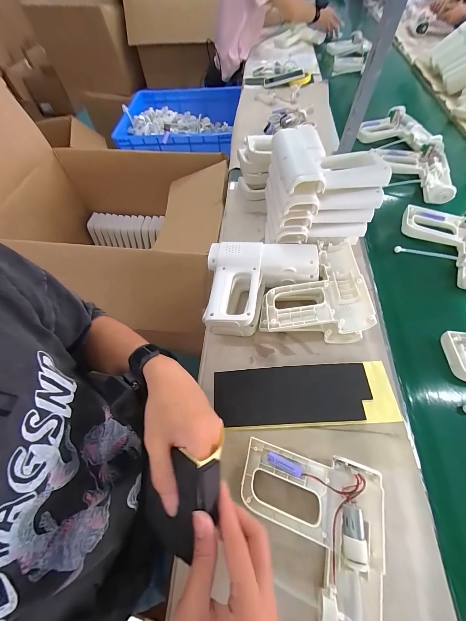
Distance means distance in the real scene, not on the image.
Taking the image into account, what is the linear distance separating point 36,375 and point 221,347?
11.29 inches

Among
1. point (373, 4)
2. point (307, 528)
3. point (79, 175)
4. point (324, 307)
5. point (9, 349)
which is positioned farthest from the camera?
point (373, 4)

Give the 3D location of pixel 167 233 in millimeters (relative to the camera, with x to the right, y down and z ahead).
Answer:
(-298, -350, 1101)

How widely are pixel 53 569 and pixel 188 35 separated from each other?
2329 millimetres

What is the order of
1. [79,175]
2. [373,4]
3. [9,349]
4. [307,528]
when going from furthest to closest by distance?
1. [373,4]
2. [79,175]
3. [307,528]
4. [9,349]

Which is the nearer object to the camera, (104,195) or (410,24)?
(104,195)

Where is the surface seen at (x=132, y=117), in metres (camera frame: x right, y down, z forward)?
(-0.442, -0.849, 1.067)

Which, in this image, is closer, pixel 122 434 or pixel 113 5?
pixel 122 434

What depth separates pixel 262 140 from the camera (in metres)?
0.605

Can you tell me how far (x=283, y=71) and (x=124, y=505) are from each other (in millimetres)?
1597

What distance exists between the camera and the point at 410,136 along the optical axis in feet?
2.470

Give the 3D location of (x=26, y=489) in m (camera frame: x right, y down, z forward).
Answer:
(-0.185, 0.161, 0.218)

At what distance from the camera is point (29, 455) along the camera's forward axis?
222 millimetres

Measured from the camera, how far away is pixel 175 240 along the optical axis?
1.122 m

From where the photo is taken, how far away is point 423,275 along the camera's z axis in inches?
22.46

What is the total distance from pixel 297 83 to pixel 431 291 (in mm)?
1021

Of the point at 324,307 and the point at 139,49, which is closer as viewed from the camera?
the point at 324,307

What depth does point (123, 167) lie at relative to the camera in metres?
0.887

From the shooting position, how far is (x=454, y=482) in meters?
0.774

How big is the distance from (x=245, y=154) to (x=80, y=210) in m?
0.740

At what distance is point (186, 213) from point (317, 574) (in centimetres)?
106.9

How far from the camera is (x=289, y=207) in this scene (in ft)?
1.467

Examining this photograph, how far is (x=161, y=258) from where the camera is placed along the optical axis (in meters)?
0.582
